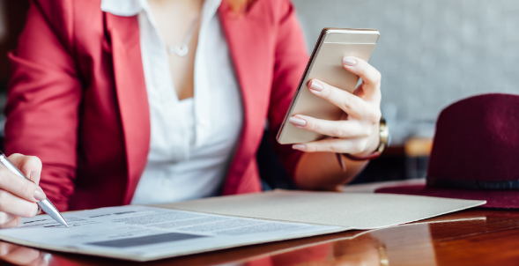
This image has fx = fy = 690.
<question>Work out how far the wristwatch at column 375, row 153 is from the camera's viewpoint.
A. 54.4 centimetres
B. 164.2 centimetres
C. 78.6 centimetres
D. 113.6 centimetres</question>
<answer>C.</answer>
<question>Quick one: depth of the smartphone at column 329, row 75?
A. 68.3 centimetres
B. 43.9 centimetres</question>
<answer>A.</answer>
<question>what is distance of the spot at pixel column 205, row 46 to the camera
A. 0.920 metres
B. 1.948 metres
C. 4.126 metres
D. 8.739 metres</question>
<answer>A.</answer>
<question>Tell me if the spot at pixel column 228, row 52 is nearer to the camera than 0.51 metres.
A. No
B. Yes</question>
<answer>A.</answer>
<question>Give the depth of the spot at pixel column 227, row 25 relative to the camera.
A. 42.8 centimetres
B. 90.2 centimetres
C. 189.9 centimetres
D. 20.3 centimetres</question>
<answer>B.</answer>
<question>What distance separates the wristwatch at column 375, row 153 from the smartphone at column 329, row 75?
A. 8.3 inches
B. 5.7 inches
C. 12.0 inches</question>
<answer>B.</answer>
